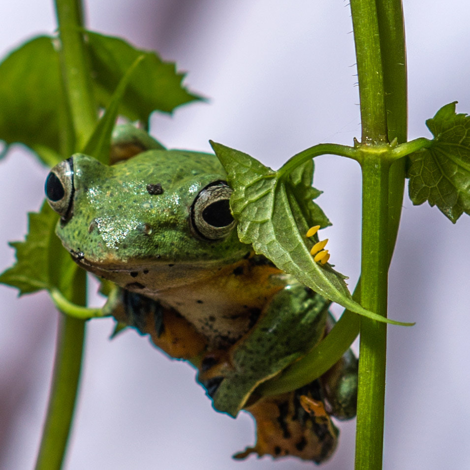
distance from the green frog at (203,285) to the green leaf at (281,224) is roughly 19mm
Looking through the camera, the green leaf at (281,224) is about 106mm away.
